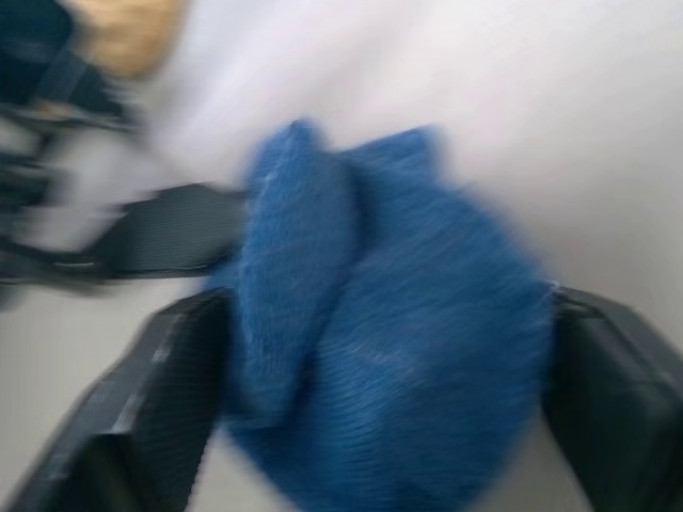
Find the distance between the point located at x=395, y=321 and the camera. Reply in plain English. Close to 7.8 centimetres.
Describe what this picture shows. A crumpled blue knitted cloth item, possibly a sock, sits between two dark gripper jaws above a pale surface, with a black strap-like item and other blurry objects at the left.
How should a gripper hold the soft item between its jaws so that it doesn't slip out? Pinch it firmly from both sides, gathering enough of the folds that it doesn't slip.
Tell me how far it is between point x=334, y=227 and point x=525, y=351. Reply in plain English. Somewhere around 4.4 centimetres.
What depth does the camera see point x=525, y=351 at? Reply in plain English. Roughly 7.3 centimetres from the viewpoint.
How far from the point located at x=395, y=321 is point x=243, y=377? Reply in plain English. Best guess: 3.1 centimetres.
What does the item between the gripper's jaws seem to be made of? Soft knitted fabric
